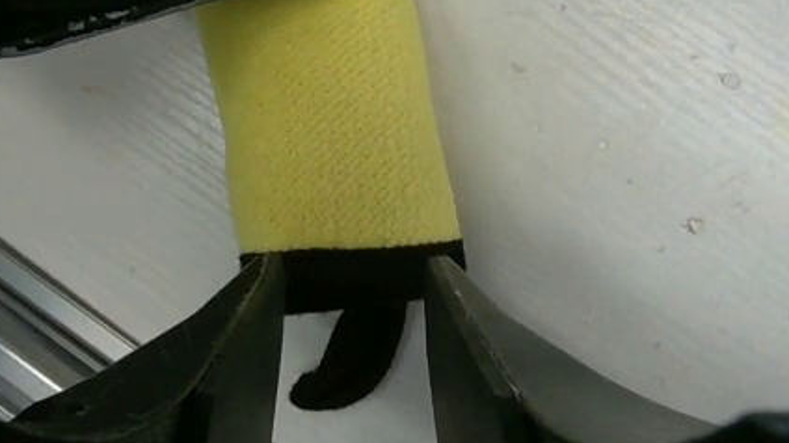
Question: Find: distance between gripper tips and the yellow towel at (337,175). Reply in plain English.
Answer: Something like 2.7 cm.

